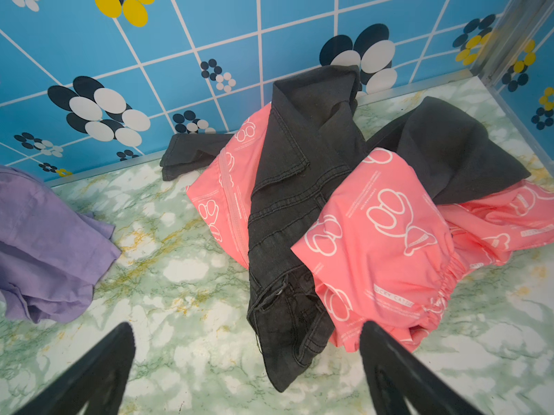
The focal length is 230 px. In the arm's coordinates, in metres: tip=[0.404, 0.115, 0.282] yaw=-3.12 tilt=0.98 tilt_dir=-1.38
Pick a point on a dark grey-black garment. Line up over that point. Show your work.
Dark grey-black garment: pixel (465, 169)
Where the gripper would land: (289, 333)
Gap right in the picture: about 0.224 m
Gap up in the picture: about 0.156 m
Picture right, in the arm's axes = (cos(yaw), sin(yaw)) = (cos(-3.12), sin(-3.12)) = (-1.000, -0.022)
Picture up, in the arm's axes = (-sin(yaw), cos(yaw)) = (0.022, -1.000)
Move = gap right * picture right + gap up * picture up = 0.224 * (-1.000, -0.022) + 0.156 * (0.022, -1.000) = (-0.221, -0.161) m
Goal = tip + move = (0.404, 0.115) + (-0.221, -0.161) = (0.183, -0.046) m
Distance to move = sqrt((-0.221)^2 + (-0.161)^2) = 0.273 m
Lined up before the move (within 0.02 m)? 0.273 >= 0.02, so no
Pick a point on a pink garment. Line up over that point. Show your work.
Pink garment: pixel (223, 203)
Where the gripper would land: (289, 333)
Gap right in the picture: about -0.083 m
Gap up in the picture: about 0.174 m
Picture right, in the arm's axes = (cos(yaw), sin(yaw)) = (cos(-3.12), sin(-3.12)) = (-1.000, -0.022)
Picture up, in the arm's axes = (-sin(yaw), cos(yaw)) = (0.022, -1.000)
Move = gap right * picture right + gap up * picture up = -0.083 * (-1.000, -0.022) + 0.174 * (0.022, -1.000) = (0.087, -0.172) m
Goal = tip + move = (0.404, 0.115) + (0.087, -0.172) = (0.491, -0.057) m
Distance to move = sqrt(0.087^2 + (-0.172)^2) = 0.193 m
Lined up before the move (within 0.02 m)? 0.193 >= 0.02, so no
